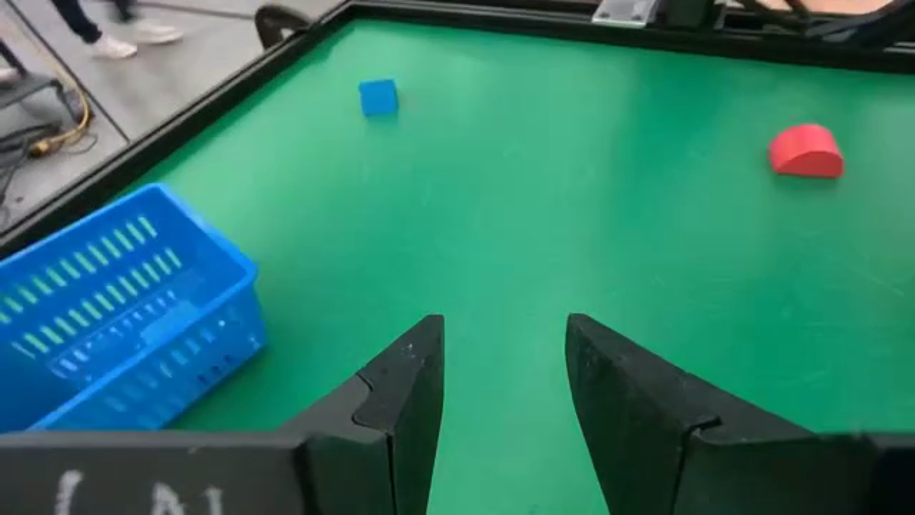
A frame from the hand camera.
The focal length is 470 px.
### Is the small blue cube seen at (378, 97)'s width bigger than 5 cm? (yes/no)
no

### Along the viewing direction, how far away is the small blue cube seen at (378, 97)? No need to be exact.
39 cm

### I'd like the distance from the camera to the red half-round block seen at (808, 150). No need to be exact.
29 cm

